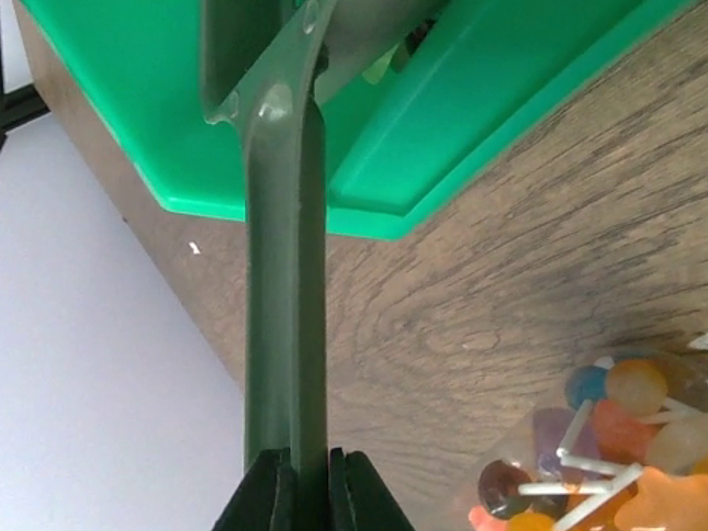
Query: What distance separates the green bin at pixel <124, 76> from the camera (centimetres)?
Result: Approximately 13.9 centimetres.
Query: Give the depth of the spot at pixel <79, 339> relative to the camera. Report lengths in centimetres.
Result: Approximately 62.8 centimetres.
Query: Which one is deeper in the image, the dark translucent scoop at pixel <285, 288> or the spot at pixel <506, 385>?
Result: The spot at pixel <506, 385>.
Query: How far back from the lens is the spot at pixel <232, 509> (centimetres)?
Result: Approximately 6.9 centimetres.
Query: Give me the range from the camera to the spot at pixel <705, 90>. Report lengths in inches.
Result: Approximately 4.5 inches.
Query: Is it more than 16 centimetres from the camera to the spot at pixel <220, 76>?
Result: No.
